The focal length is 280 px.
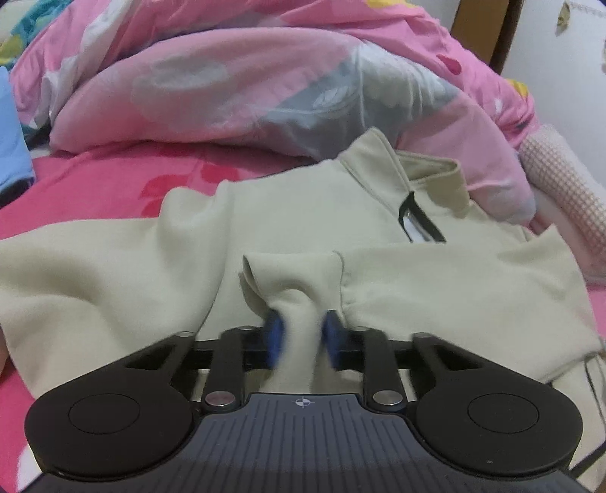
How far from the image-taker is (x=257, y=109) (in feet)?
0.902

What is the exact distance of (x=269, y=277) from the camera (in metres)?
0.148

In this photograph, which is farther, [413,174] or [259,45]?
[413,174]

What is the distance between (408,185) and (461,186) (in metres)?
0.090

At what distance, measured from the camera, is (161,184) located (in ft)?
0.822

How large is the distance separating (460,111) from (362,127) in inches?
5.66

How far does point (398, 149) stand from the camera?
33.5cm

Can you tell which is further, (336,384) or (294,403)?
(336,384)

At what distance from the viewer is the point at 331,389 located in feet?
0.388

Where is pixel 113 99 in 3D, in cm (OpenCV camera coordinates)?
(-21.4, -16.5, 22.7)

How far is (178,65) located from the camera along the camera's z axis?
0.231 meters

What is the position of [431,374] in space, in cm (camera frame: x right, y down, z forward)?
(3.7, 3.7, 7.1)

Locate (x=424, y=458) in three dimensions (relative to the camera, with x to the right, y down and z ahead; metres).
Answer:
(0.024, 0.043, 0.042)

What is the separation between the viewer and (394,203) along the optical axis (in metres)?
0.274

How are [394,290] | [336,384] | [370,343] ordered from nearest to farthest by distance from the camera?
[370,343]
[336,384]
[394,290]

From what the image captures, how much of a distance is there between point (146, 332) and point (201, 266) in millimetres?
52

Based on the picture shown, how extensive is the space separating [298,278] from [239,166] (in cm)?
20.4

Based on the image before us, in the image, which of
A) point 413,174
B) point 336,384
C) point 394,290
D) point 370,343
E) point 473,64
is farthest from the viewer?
point 473,64

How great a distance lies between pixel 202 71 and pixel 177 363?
0.945ft

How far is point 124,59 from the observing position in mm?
231

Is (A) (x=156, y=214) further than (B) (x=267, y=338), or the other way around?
(A) (x=156, y=214)

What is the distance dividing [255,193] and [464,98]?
308 mm

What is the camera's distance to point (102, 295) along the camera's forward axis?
12.2cm
